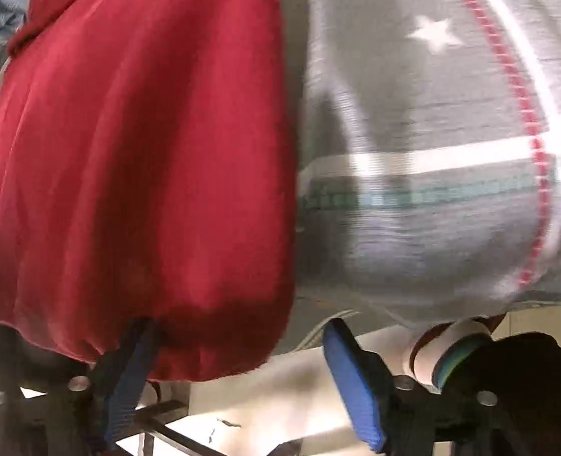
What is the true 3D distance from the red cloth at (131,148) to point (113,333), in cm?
8.2 cm
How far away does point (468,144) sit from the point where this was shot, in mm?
71 mm
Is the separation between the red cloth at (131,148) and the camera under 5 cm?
No
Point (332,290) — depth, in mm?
103 mm
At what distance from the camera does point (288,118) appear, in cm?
9.6 cm
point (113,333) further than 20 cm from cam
No
